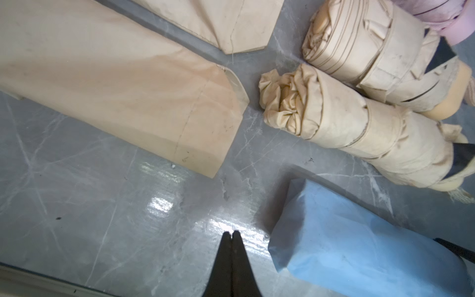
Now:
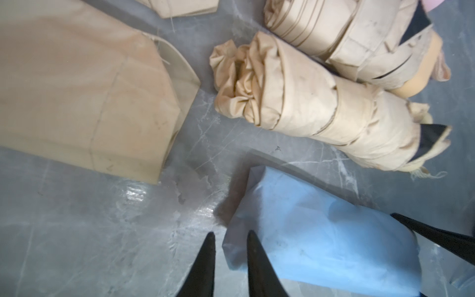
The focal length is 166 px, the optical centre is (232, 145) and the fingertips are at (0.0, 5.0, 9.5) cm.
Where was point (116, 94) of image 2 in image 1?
[199, 105]
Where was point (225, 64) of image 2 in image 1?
[271, 87]
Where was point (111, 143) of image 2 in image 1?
[192, 139]
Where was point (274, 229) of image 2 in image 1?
[317, 233]
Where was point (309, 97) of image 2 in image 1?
[343, 113]
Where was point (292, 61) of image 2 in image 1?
[329, 85]
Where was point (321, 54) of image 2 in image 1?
[352, 80]
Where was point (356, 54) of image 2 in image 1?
[384, 81]
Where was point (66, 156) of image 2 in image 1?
[159, 147]
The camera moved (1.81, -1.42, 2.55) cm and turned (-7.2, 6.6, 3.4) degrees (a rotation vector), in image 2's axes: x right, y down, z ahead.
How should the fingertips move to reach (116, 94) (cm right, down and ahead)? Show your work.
In image 1: (199, 105)
Lens distortion: small
With the camera's turn undone = (199, 105) rotated by (7.2, -6.6, -3.4) degrees = (174, 83)
Parallax in x = 174 − 116 = 58 px
Pixels from centre = 174 − 232 = -58 px
Depth = (focal length × move right − pixels from centre × move ahead) ÷ parallax = (166 × 1.81 − (-58) × 2.55) ÷ 58 = (300.46 − (-147.9)) ÷ 58 = 448.36 ÷ 58 = 7.7 cm
Right of the camera ≈ -5.4 cm
Down from the camera ≈ -2.2 cm
Offset = (right, down, depth) − fingertips = (-5.4, -2.2, 7.7) − (0.0, 5.0, 9.5) = (-5.4, -7.2, -1.8) cm
Between the fingers? no
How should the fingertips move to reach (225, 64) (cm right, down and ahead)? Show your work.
In image 1: (271, 87)
Lens distortion: small
With the camera's turn undone = (271, 87) rotated by (7.2, -6.6, -3.4) degrees = (249, 62)
Parallax in x = 249 − 225 = 24 px
Pixels from centre = 249 − 232 = 17 px
Depth = (focal length × move right − pixels from centre × move ahead) ÷ parallax = (166 × 1.81 − 17 × 2.55) ÷ 24 = (300.46 − 43.35) ÷ 24 = 257.11 ÷ 24 = 10.7 cm
Right of the camera ≈ -0.4 cm
Down from the camera ≈ -4.9 cm
Offset = (right, down, depth) − fingertips = (-0.4, -4.9, 10.7) − (0.0, 5.0, 9.5) = (-0.4, -9.9, 1.2) cm
Between the fingers? no
